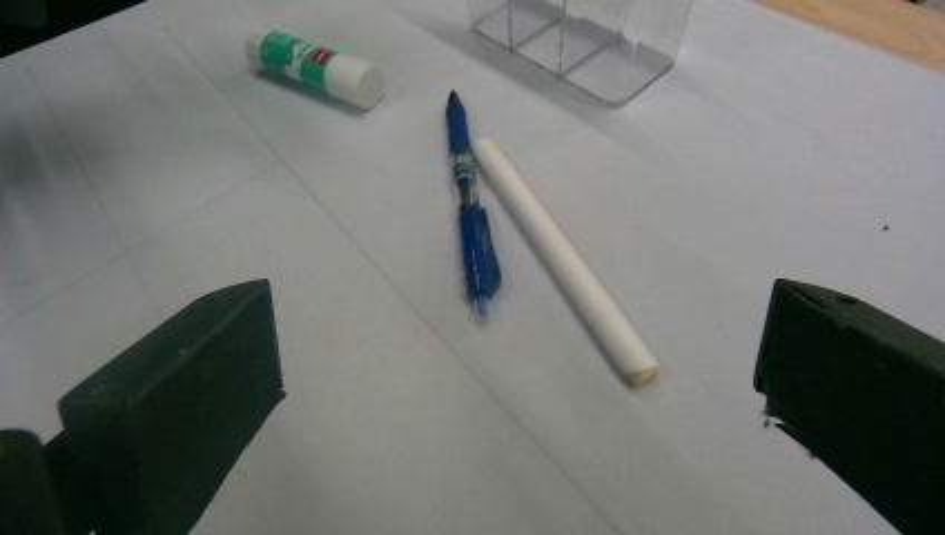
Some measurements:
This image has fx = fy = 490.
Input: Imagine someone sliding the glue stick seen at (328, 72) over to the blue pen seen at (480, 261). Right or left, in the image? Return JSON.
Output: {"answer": "right"}
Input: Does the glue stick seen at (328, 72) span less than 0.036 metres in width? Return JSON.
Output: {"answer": true}
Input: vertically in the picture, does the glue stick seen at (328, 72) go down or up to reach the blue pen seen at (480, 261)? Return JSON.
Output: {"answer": "down"}
